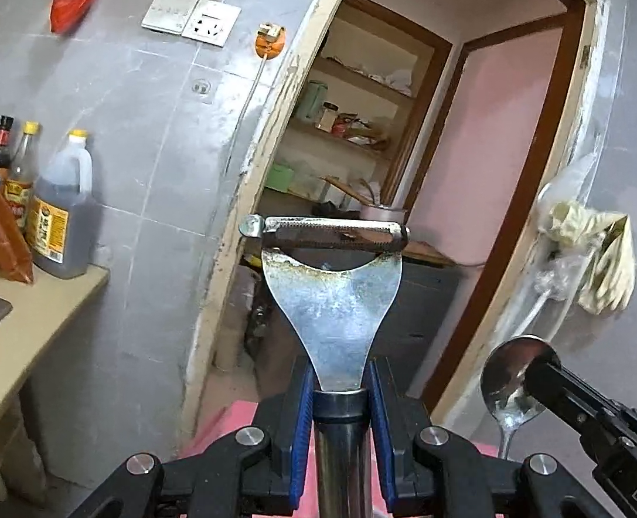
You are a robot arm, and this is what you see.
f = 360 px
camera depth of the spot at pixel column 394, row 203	77.7 in
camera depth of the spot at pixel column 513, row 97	48.9 in
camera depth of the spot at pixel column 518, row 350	6.0 in
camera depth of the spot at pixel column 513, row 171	46.1 in
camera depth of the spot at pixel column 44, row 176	19.3 in
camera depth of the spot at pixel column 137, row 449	30.2 in
